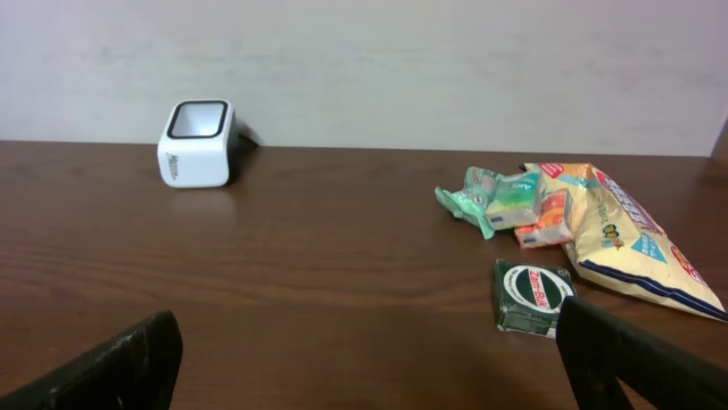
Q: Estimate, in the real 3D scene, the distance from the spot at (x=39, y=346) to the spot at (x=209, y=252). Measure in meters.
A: 0.149 m
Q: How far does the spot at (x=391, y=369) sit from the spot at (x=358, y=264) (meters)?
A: 0.119 m
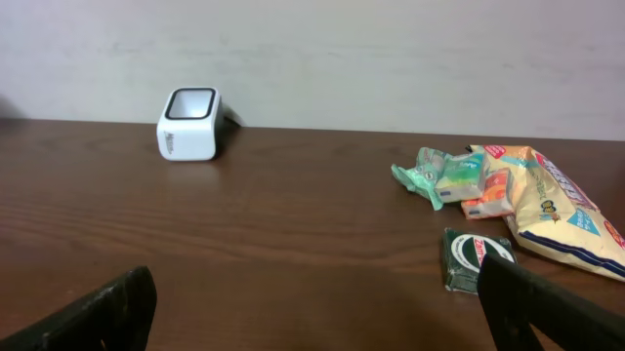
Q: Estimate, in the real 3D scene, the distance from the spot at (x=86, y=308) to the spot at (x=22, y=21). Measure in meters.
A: 0.747 m
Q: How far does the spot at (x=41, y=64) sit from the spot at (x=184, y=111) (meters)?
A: 0.345 m
